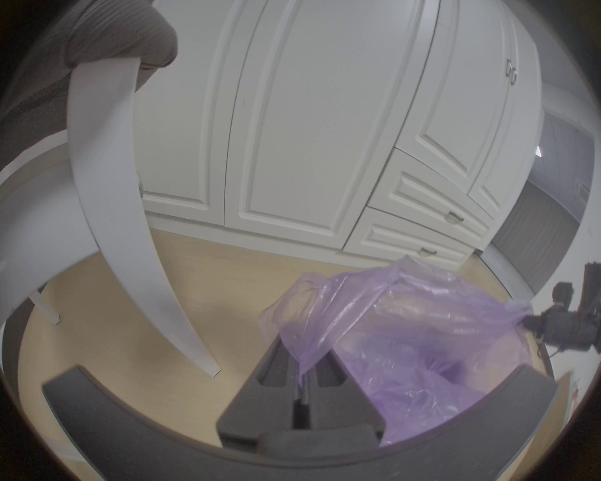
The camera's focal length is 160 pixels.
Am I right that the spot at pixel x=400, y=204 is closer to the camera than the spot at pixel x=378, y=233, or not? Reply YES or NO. YES
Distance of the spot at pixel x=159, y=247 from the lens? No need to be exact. 436 mm.
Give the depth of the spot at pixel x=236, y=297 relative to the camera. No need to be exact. Estimated at 403 mm.
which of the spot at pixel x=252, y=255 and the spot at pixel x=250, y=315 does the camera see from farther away The spot at pixel x=252, y=255 is more distant.
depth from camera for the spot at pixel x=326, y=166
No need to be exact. Looks like 385 mm.
